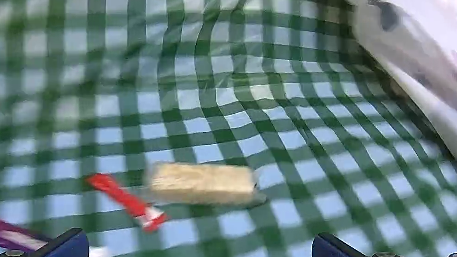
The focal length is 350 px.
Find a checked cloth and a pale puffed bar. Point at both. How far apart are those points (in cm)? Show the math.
Checked cloth: pixel (46, 19), depth ~ 42.0 cm
Pale puffed bar: pixel (184, 183), depth ~ 35.2 cm
Gap across the image ~ 29.2 cm
Depth gap = 42.0 - 35.2 = 6.8 cm
Distance = sqrt(gap across the image**2 + depth gap**2) = sqrt(29.2**2 + 6.8**2) = 30.0 cm
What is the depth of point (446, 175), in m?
0.402
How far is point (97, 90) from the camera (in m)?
0.462
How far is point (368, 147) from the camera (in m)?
0.444
